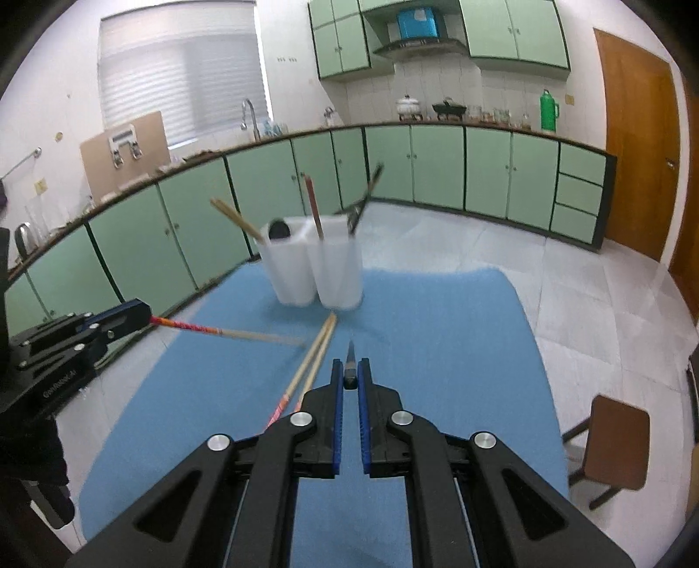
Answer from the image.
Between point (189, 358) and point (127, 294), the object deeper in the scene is point (127, 294).
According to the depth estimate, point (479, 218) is 193.7 cm from the camera.
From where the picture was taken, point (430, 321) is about 36.7 cm away.
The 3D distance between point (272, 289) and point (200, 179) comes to 119.3 cm.
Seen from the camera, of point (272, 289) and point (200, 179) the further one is point (200, 179).
